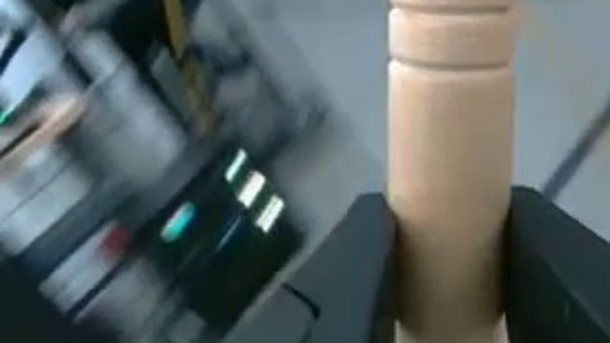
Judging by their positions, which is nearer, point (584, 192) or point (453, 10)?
point (453, 10)

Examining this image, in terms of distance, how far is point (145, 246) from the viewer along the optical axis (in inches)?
98.77

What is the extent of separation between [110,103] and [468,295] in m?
2.852

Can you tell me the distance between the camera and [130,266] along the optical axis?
2568 mm

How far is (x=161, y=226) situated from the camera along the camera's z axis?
2.496 metres

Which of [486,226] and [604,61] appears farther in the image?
[604,61]

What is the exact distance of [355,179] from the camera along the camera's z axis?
282.5 centimetres

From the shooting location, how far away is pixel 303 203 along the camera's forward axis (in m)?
2.864

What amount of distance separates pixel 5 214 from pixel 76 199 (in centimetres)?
23.8

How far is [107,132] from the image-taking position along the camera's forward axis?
2822 millimetres

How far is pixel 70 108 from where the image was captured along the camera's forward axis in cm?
256.1

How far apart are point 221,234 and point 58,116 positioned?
2.247ft

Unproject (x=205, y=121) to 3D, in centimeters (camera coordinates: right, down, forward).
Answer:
(-40.2, -21.4, 302.8)

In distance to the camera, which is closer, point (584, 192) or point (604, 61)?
point (584, 192)

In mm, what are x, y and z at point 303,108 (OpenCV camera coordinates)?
(1, -298, 3339)

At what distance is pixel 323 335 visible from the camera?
0.219 feet

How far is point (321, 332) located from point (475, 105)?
3.8 centimetres

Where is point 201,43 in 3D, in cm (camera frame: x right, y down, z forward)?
(-42.7, -54.0, 303.1)

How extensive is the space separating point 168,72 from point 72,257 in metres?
0.794

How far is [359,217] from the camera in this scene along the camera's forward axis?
96 mm

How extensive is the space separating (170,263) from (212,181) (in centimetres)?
30.7

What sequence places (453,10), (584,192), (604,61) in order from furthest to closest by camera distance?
(604,61), (584,192), (453,10)

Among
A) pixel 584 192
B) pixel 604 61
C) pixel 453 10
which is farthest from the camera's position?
pixel 604 61
